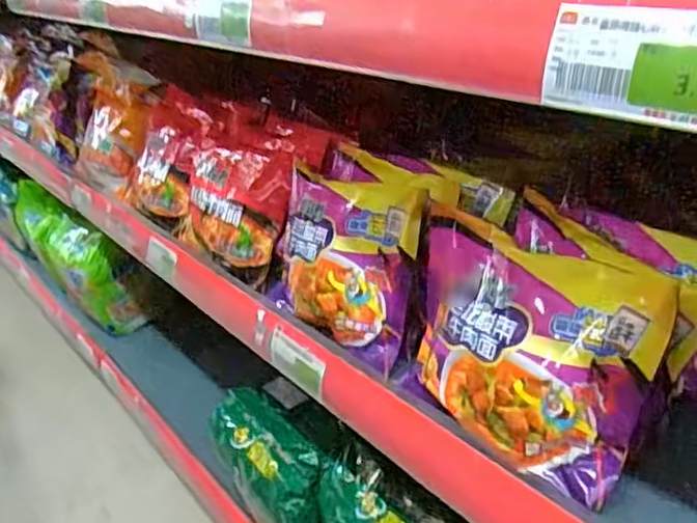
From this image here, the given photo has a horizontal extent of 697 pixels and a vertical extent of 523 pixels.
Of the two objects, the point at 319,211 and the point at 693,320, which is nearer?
the point at 693,320

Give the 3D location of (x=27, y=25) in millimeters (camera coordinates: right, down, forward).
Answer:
(-521, -383, 1095)

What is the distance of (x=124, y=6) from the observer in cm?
63.8

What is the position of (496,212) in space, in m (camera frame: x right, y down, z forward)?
(0.123, -0.041, 0.561)

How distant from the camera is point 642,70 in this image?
0.820 feet

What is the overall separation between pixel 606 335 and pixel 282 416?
1.501ft

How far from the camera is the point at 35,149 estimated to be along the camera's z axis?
1092 mm

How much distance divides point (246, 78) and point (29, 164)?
56.9cm

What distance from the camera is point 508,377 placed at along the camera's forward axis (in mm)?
423

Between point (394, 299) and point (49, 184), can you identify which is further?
point (49, 184)

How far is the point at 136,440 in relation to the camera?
40.89 inches

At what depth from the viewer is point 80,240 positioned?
1.114 m

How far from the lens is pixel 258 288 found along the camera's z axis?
658mm

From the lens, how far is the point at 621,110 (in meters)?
0.259

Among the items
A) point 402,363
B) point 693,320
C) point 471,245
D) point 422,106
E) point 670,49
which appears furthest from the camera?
point 422,106

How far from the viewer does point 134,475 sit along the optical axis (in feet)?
3.342

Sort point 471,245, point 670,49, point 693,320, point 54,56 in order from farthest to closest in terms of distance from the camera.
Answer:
point 54,56 → point 471,245 → point 693,320 → point 670,49

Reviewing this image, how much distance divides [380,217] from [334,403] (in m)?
0.159

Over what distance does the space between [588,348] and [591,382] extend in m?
0.024

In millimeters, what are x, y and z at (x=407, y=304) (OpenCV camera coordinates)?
(45, 33, 523)

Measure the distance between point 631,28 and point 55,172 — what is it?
38.86 inches

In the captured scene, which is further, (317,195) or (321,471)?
(321,471)

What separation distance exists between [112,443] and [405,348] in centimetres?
67.9
